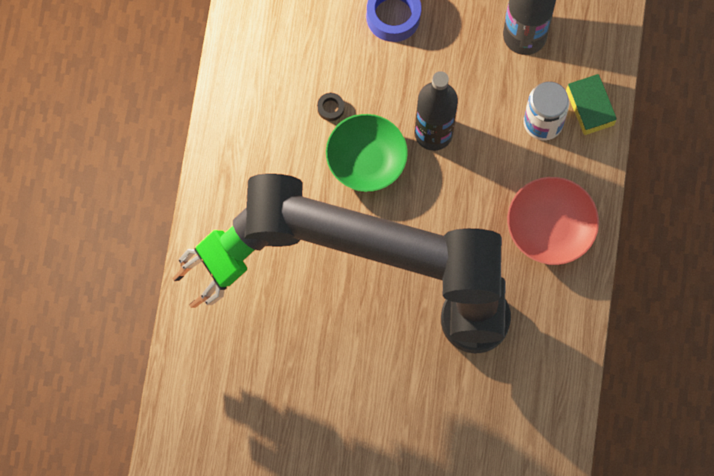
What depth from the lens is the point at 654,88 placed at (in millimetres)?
5310

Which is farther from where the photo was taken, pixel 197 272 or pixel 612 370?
pixel 612 370

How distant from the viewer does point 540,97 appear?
4.20 meters

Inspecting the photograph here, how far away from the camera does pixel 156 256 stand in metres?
5.18

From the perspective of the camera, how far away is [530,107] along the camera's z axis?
13.827 feet

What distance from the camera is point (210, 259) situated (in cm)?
406.3

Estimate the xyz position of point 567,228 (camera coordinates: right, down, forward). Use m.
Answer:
(0.404, -0.018, 4.269)

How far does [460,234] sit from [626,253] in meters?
1.45

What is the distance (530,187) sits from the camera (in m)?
4.26

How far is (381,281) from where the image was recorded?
424.1 cm

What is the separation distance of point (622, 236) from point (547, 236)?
3.208 ft

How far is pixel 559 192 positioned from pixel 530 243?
11.6 centimetres

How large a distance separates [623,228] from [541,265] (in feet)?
3.29

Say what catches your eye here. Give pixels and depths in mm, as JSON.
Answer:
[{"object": "sponge", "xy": [591, 104], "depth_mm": 4304}, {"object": "bottle", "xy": [436, 113], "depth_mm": 4123}]

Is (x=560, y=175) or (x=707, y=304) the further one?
(x=707, y=304)

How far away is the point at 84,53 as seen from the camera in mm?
5324

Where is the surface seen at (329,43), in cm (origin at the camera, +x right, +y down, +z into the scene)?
(-5.5, -38.3, 437.4)
